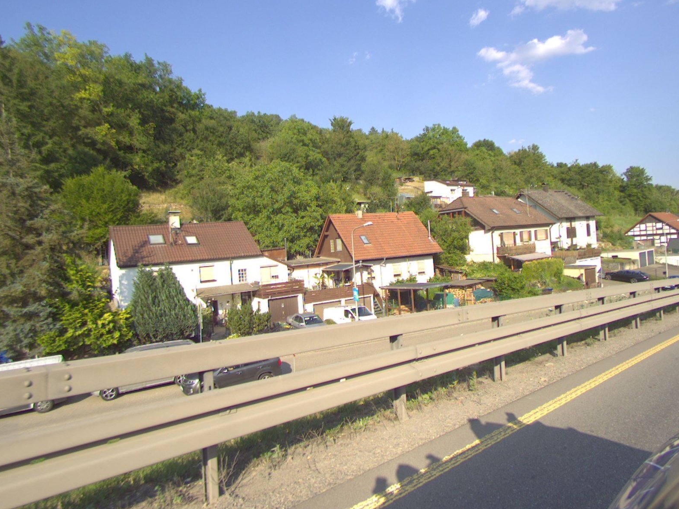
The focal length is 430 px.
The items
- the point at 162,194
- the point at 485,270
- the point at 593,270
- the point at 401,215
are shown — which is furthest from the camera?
the point at 162,194

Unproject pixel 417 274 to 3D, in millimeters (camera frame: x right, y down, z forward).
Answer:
(7670, 1887, 43144)

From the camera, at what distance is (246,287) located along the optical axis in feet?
108

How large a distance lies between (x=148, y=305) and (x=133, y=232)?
1209cm

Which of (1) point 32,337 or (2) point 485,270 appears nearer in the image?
(1) point 32,337

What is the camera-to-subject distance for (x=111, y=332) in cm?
2088

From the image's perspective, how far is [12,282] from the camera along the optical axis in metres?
19.1

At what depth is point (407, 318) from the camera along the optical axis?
35414mm

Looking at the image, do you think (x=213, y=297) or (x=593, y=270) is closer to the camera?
(x=213, y=297)

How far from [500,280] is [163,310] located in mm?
28644

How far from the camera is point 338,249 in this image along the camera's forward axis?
42.7 meters

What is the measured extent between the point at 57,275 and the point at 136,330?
4.58 metres

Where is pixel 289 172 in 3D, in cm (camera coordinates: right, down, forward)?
(-573, -884, 4774)

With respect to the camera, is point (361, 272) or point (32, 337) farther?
point (361, 272)

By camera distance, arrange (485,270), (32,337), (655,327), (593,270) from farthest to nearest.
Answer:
(593,270) > (485,270) > (32,337) > (655,327)

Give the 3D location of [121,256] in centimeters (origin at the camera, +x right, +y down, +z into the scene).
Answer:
(-1556, 13, 2968)

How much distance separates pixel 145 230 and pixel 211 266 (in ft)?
19.3

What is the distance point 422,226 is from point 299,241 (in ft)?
43.3

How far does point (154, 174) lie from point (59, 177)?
68.0ft

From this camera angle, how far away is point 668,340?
764 centimetres

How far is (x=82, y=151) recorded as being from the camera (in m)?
49.2

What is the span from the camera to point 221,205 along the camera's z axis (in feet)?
152

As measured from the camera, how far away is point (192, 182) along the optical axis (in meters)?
57.2
